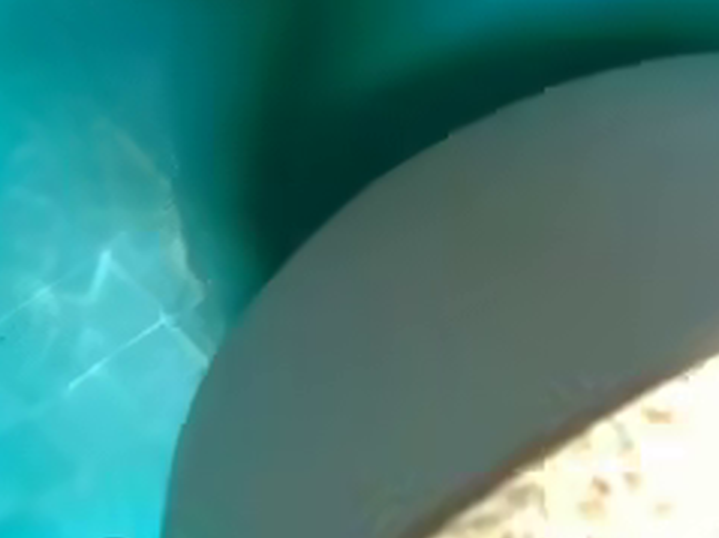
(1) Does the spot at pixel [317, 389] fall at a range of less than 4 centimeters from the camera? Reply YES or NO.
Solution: NO.
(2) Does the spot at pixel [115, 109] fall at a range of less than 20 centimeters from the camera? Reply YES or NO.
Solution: YES.
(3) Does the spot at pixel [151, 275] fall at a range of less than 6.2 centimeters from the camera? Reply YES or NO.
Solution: NO.
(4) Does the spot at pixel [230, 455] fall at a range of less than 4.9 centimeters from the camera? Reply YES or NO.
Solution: NO.
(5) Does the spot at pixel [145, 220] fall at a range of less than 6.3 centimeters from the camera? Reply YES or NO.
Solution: NO.
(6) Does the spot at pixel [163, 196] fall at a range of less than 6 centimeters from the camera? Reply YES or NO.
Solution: NO.
